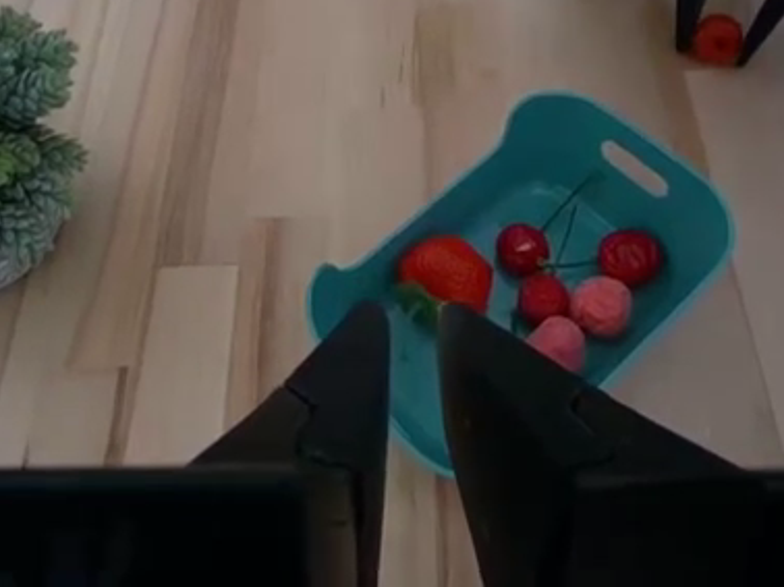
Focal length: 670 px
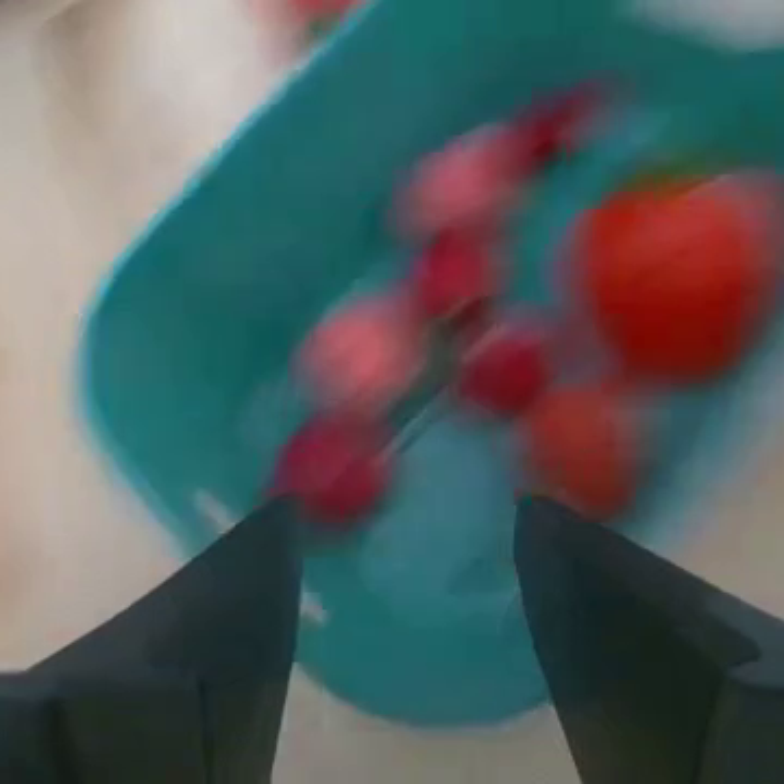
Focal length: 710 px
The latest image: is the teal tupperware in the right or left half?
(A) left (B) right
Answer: (A)
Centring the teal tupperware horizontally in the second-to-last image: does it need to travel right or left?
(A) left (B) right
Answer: (A)
